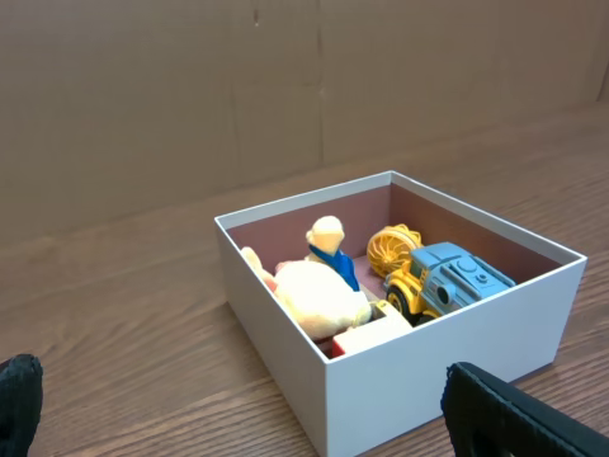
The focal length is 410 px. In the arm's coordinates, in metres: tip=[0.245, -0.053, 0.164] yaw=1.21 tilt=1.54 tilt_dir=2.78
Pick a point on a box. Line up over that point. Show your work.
Box: at (363, 395)
Where the gripper would land: below the image
Gap right in the image: about 0.054 m
Gap up in the image: about 0.089 m
Image right, in the arm's axes = (cos(yaw), sin(yaw)) = (cos(1.21), sin(1.21)) = (0.353, 0.936)
Image up, in the arm's axes = (-sin(yaw), cos(yaw)) = (-0.936, 0.353)
Move = gap right * image right + gap up * image up = 0.054 * (0.353, 0.936) + 0.089 * (-0.936, 0.353) = (-0.064, 0.082) m
Target = tip + move = (0.245, -0.053) + (-0.064, 0.082) = (0.181, 0.029) m
Length of the move = sqrt((-0.064)^2 + 0.082^2) = 0.104 m
Lined up already (within 0.02 m)? 0.104 >= 0.02, so no
